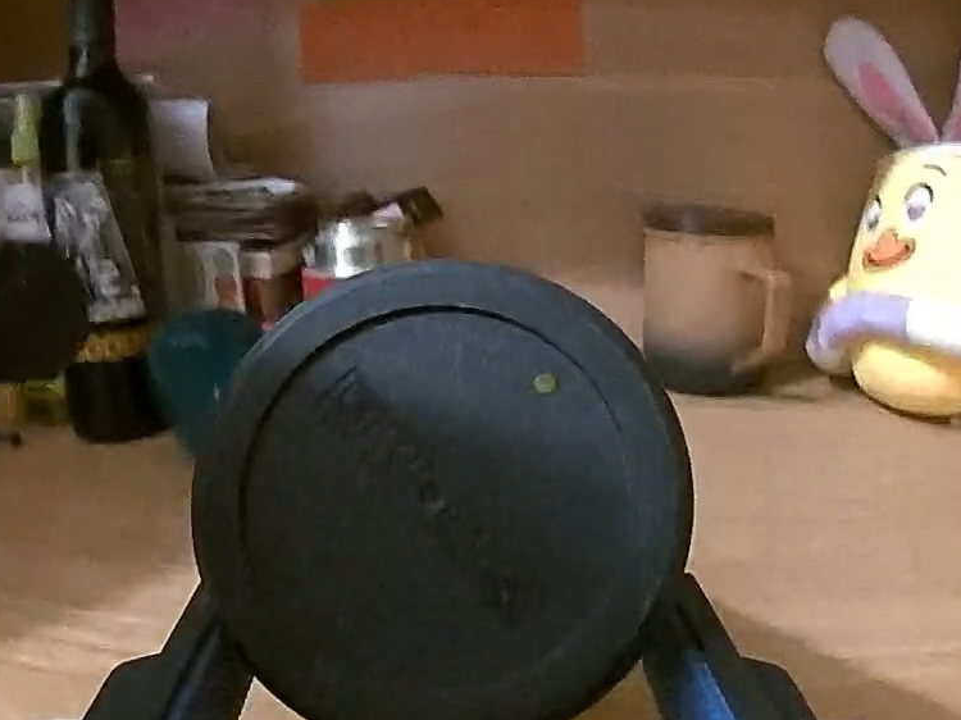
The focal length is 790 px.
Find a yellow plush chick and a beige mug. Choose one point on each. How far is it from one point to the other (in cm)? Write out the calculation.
Yellow plush chick: pixel (953, 256), depth ≈ 38.6 cm
Beige mug: pixel (718, 297), depth ≈ 47.1 cm
Offset across the image ≈ 12.7 cm
Depth offset = 47.1 - 38.6 = 8.5 cm
Straight-line distance = sqrt(offset across the image^2 + depth offset^2) = sqrt(12.7^2 + 8.5^2) = 15.3 cm
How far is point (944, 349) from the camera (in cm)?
37.3
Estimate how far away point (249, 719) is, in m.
0.224
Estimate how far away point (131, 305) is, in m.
0.431
